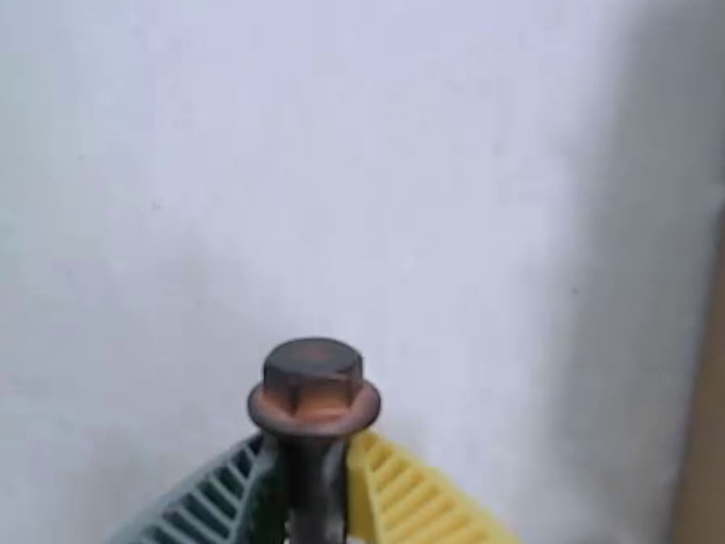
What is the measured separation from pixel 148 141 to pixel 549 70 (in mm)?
107

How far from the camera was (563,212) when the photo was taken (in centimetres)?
18.8

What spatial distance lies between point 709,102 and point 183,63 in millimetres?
138

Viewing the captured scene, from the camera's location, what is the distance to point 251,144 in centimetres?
19.0

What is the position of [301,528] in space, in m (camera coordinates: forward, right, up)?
(0.125, -0.011, -0.045)

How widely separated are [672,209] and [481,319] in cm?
5.7

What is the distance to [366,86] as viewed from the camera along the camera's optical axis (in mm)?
196

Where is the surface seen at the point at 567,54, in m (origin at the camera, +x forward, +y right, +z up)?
(0.201, 0.054, 0.058)

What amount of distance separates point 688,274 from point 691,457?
45mm

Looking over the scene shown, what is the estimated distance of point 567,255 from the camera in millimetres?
184

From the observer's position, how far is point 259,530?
10.6cm

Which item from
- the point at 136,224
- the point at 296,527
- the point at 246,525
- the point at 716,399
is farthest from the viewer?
the point at 136,224

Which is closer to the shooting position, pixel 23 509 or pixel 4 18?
pixel 23 509

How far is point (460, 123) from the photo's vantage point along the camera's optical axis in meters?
0.19

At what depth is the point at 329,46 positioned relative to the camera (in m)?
0.20

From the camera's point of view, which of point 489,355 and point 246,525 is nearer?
point 246,525

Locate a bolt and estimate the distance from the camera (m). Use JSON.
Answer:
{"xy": [313, 392], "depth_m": 0.117}

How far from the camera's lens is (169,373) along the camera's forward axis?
0.565ft
